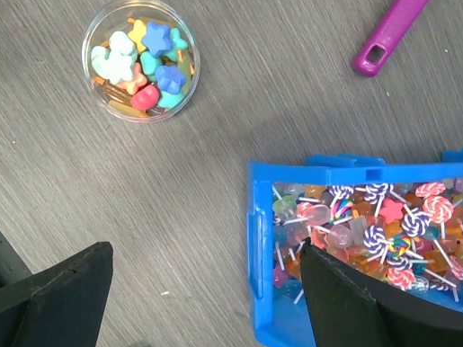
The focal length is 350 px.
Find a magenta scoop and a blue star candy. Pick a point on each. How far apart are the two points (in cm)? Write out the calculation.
Magenta scoop: pixel (381, 44), depth ≈ 28.6 cm
Blue star candy: pixel (157, 40), depth ≈ 25.2 cm
Difference in the image plane ≈ 17.9 cm
Depth difference = 28.6 − 25.2 = 3.4 cm
Total distance = √(difference in the image plane² + depth difference²) = √(17.9² + 3.4²) = 18.2 cm
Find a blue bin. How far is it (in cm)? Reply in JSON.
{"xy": [280, 323], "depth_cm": 30.5}
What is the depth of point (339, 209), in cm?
32.0
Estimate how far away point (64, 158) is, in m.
0.310
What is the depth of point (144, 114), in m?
0.281
